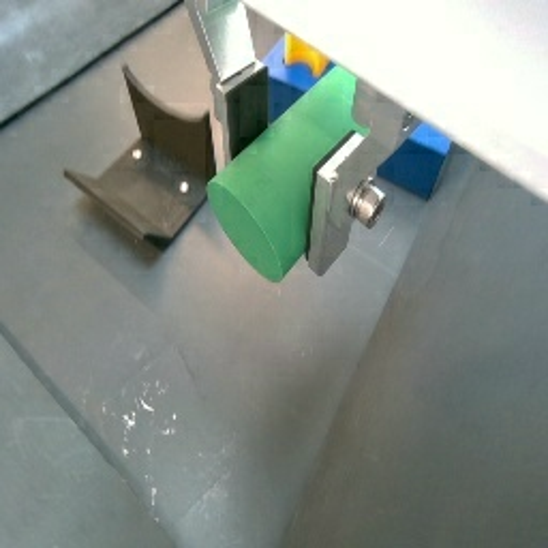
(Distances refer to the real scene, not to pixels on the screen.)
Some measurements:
Report the point-to-point distance between pixel (339, 277) and pixel (33, 118).
about 435 mm

From where this photo was taken, how far away is pixel (174, 230)?
about 349 mm

Say whether pixel (339, 277) sits closer to the lens than pixel (260, 88) does.
no

Distance from pixel (260, 88) to pixel (349, 354)?
about 207 mm

Which is nearest the camera out of pixel (349, 354) and pixel (519, 324)?
pixel (519, 324)

Q: distance between pixel (174, 230) and pixel (519, 324)?
about 297 mm

